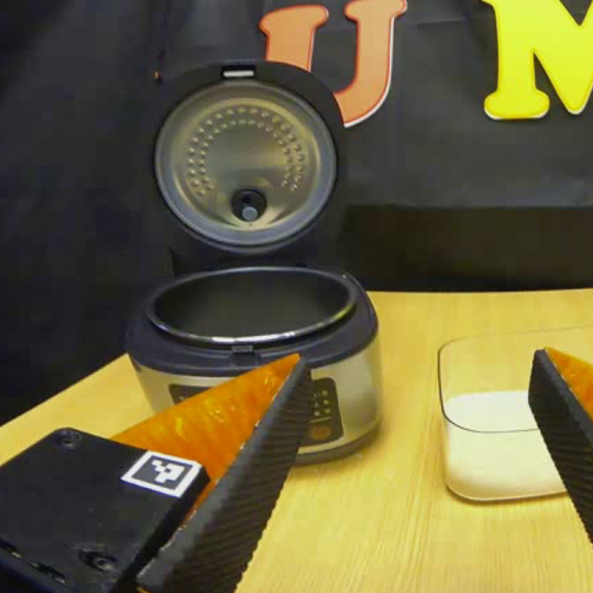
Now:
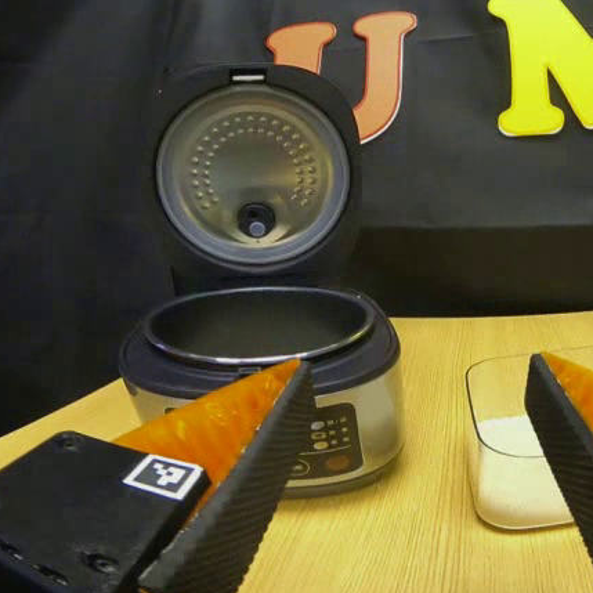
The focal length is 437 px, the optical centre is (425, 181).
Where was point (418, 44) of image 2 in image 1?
[408, 28]
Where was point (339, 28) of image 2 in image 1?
[331, 11]
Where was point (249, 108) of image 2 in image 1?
[240, 101]
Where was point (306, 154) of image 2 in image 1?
[294, 143]
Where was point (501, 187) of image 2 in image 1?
[486, 168]
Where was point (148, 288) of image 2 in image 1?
[147, 267]
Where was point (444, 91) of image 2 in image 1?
[433, 74]
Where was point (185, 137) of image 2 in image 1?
[181, 129]
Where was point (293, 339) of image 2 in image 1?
[283, 317]
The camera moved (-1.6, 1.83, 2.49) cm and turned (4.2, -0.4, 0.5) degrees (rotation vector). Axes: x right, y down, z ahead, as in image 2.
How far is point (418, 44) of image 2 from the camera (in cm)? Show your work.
In image 1: (408, 28)
Lens distortion: too large to triangulate
Estimated depth ≈ 75.2 cm
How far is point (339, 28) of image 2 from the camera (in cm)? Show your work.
In image 1: (331, 11)
Lens distortion: too large to triangulate
Estimated depth ≈ 80.3 cm
